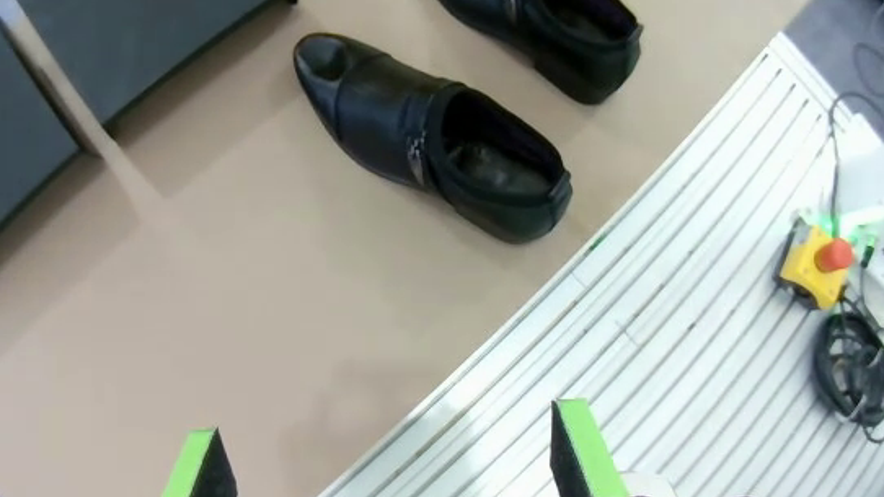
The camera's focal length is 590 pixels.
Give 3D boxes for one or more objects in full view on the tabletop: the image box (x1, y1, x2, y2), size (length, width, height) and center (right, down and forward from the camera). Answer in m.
1. black leather shoe: [294, 34, 572, 243], [0.263, 0.087, 0.089], [-0.021, -0.097, 0.477] m

